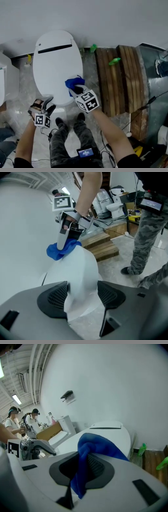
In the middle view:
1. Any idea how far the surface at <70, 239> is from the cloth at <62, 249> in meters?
Approx. 0.053 metres
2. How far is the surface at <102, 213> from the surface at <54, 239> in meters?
Approx. 1.837 metres
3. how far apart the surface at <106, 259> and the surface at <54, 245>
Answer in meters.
Approx. 0.842 metres
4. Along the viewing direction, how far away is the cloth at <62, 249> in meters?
Approx. 0.178 metres
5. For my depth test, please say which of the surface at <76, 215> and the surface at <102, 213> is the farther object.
The surface at <102, 213>
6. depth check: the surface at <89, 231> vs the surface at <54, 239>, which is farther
The surface at <89, 231>
